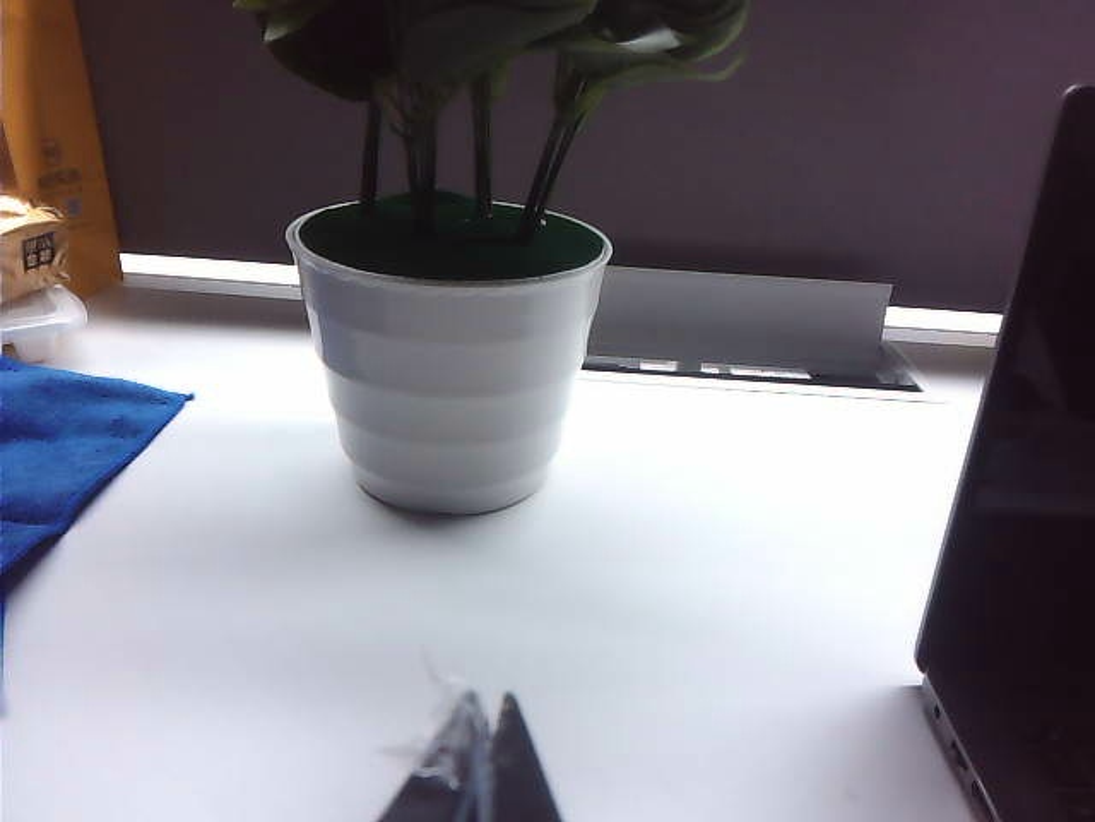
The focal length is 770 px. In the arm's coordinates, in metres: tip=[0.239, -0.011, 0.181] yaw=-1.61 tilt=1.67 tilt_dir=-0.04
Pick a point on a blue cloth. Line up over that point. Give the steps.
Blue cloth: at (71, 446)
Going straight down, the gripper lands: below the image
Offset right in the image ≈ -0.260 m
Offset up in the image ≈ 0.314 m
Image right, in the arm's axes = (cos(yaw), sin(yaw)) = (cos(-1.61), sin(-1.61)) = (-0.039, -0.999)
Image up, in the arm's axes = (-sin(yaw), cos(yaw)) = (0.999, -0.039)
Move = offset right * image right + offset up * image up = -0.260 * (-0.039, -0.999) + 0.314 * (0.999, -0.039) = (0.324, 0.247) m
Target = tip + move = (0.239, -0.011) + (0.324, 0.247) = (0.563, 0.236) m
Length of the move = sqrt(0.324^2 + 0.247^2) = 0.407 m
Lined up already (within 0.02 m)? 0.407 >= 0.02, so no
